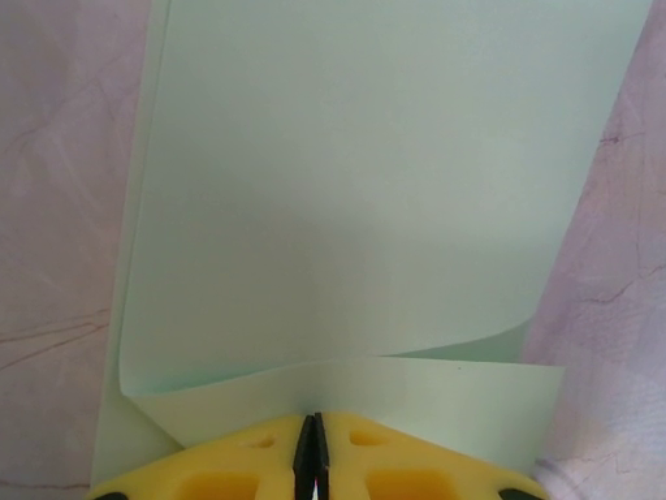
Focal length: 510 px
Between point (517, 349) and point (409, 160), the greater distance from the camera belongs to point (517, 349).
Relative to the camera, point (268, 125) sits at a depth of 0.069 m.
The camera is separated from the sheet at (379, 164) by 0.083 m.
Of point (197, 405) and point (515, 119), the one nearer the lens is point (197, 405).
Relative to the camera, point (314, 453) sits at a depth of 0.082 m.
